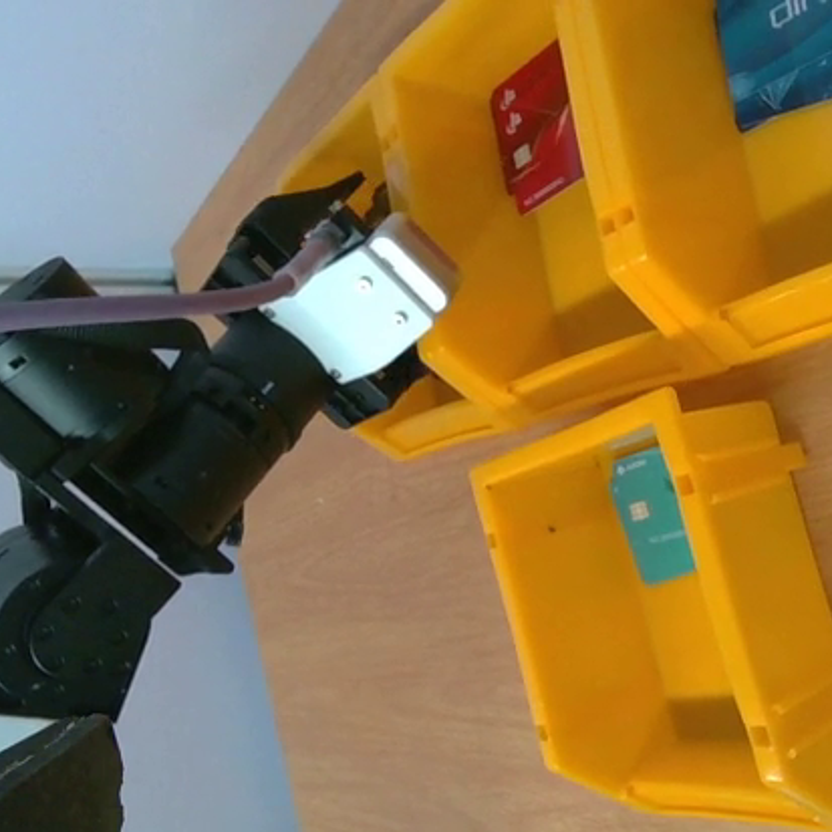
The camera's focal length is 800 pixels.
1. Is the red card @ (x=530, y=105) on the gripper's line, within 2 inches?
No
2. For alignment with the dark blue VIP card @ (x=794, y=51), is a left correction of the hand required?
No
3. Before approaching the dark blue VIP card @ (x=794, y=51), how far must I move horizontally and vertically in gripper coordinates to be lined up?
11.5 centimeters to the right; 8.8 centimeters up
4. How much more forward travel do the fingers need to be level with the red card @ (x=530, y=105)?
34.7 centimeters
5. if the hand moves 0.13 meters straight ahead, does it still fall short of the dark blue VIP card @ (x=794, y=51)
Yes
